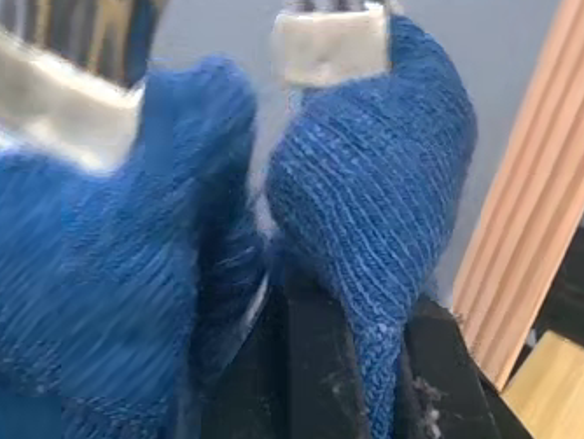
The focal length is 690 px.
The camera sees the blue sock seen at <161, 362> at a depth of 77 mm.
The range from the camera to the spot at pixel <441, 222> is 85 mm.
The distance between the lens and the spot at pixel <132, 417> is 78 mm.
Along the camera's viewing axis, the spot at pixel <151, 291> is 74 mm out.
The spot at pixel <236, 270> is at a depth of 85 mm.
